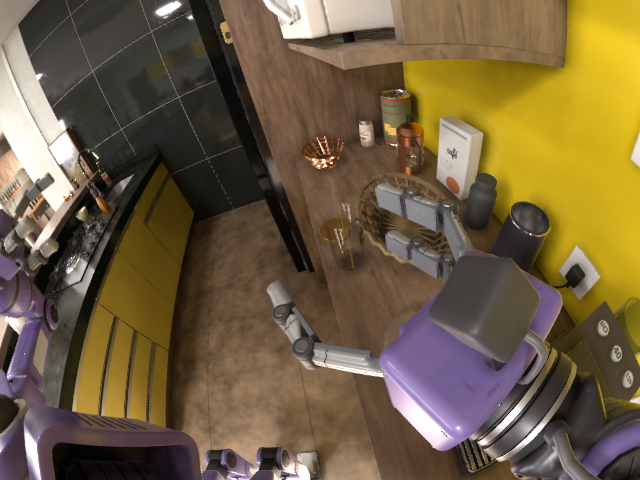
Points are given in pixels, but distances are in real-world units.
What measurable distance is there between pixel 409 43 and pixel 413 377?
0.998 ft

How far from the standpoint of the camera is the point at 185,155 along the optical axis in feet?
6.294

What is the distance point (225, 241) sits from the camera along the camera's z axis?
7.015 feet

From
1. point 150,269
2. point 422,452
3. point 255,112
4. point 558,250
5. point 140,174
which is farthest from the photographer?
point 140,174

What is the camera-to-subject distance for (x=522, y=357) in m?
0.075

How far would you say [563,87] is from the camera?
0.815 feet

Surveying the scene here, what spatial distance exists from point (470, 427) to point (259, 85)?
0.973m

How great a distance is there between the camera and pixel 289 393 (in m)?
1.205

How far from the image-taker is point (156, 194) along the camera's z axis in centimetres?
172.4

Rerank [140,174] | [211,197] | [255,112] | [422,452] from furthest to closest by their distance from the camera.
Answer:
1. [211,197]
2. [140,174]
3. [255,112]
4. [422,452]

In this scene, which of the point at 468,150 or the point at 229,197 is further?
the point at 229,197

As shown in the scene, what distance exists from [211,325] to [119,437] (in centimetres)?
161.7

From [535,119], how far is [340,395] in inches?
53.21

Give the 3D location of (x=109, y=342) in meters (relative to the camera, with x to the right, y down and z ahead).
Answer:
(-1.049, 0.511, 0.913)

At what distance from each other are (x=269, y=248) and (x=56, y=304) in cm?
155.1

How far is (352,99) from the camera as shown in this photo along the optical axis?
34.47 inches

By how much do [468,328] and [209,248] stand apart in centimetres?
230.2

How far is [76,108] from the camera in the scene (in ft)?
4.187

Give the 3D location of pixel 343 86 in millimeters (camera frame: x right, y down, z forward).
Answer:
(87, -565, 833)

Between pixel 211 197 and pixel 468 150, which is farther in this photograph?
pixel 211 197

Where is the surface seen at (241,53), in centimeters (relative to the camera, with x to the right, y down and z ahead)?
(-26.2, -62.3, 67.9)

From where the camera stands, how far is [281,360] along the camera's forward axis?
134.7 centimetres

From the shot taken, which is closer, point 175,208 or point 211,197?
point 175,208
